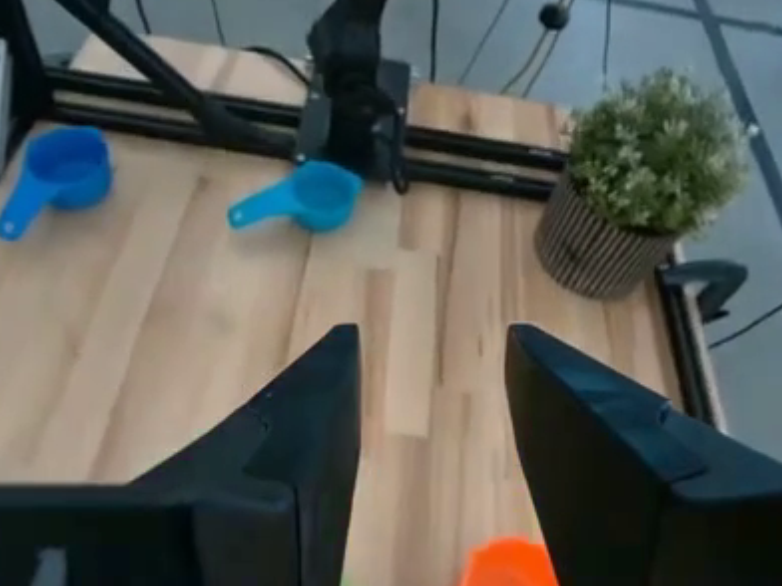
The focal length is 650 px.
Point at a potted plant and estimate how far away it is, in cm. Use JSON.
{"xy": [653, 174], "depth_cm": 55.7}
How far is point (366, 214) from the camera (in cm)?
72.7
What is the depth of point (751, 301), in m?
1.928
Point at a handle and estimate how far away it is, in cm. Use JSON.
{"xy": [32, 192], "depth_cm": 62.1}
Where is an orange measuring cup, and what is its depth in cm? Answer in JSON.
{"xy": [515, 553], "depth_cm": 47.2}
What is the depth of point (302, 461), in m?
0.061
